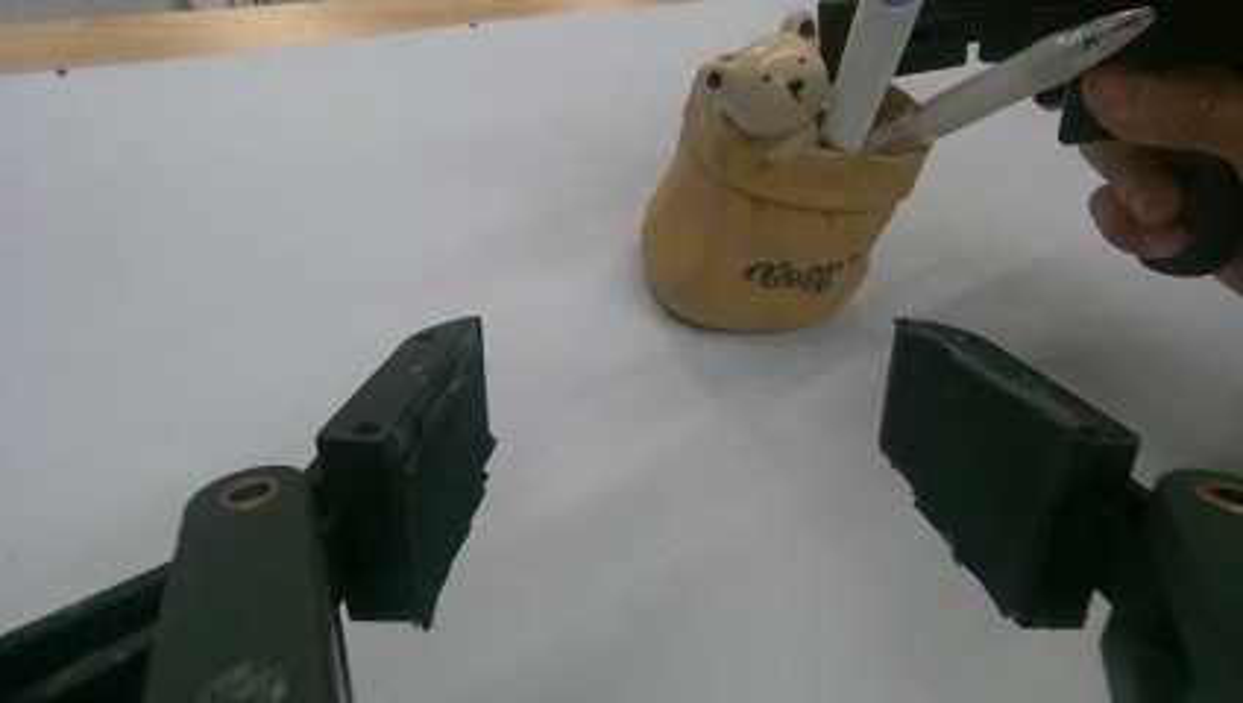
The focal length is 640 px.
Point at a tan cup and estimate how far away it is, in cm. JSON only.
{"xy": [760, 229], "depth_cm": 20.0}
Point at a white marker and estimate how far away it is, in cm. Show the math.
Location: (883, 39)
Opposite edges: (843, 61), (890, 79)
Apparent size = √((890 - 843)² + (79 - 61)²) = 50 px
Real size ≈ 1.2 cm
Distance from the camera = focal length × real size / apparent size = 640 × 1.2 / 50 = 15.4 cm
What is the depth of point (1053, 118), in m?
0.415
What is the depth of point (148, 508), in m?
0.163
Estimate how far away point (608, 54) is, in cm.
37.8
